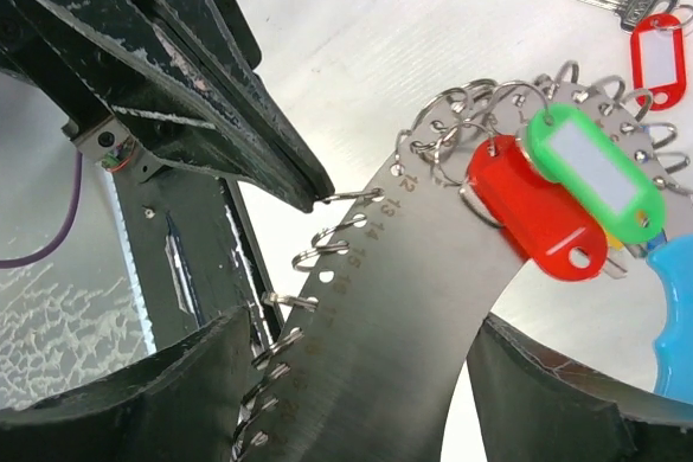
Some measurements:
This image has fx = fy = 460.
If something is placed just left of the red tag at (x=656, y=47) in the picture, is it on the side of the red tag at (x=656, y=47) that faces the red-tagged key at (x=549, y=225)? yes
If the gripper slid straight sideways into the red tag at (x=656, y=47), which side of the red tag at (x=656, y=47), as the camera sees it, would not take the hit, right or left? right
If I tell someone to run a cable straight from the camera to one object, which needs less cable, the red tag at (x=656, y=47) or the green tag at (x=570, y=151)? the green tag
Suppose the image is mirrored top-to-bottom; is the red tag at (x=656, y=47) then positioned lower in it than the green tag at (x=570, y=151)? yes
